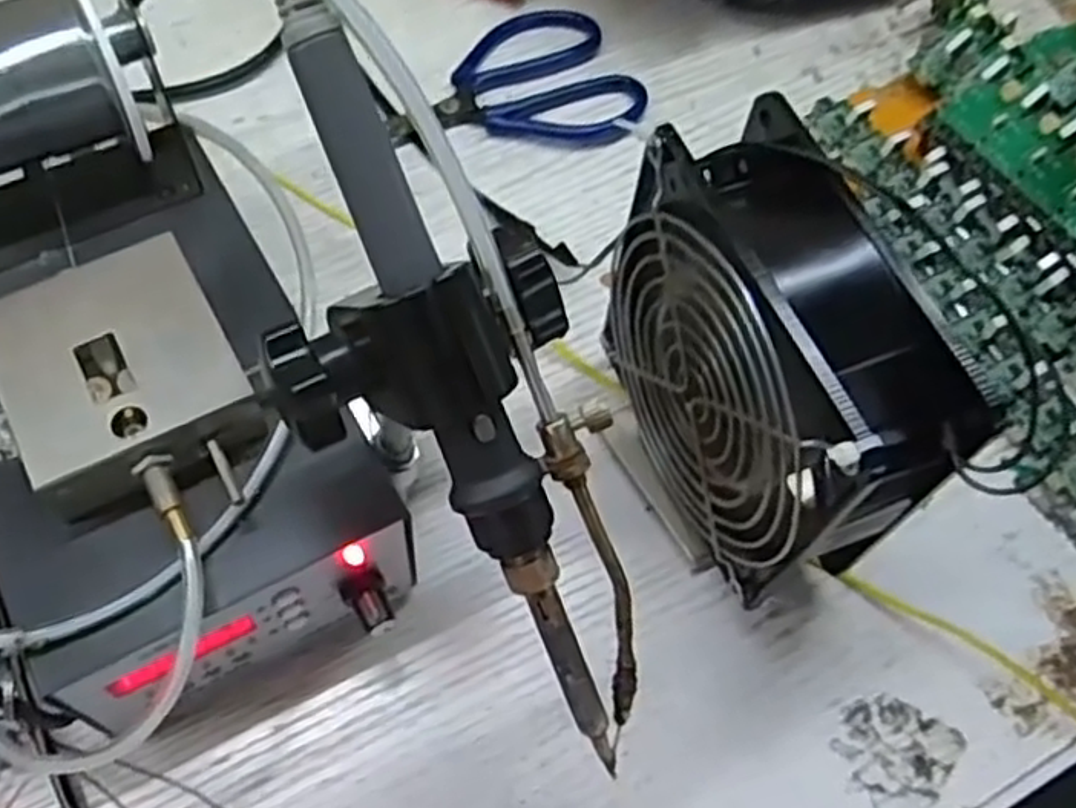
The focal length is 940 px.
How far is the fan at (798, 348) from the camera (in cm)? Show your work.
Edge pixels: (650, 136), (903, 518)
True size ≈ 14.7 cm
Size in the image = √((903 − 650)² + (518 − 136)²) = 458 px
Distance from the camera = focal length × true size / size in the image = 940 × 14.7 / 458 = 30.2 cm
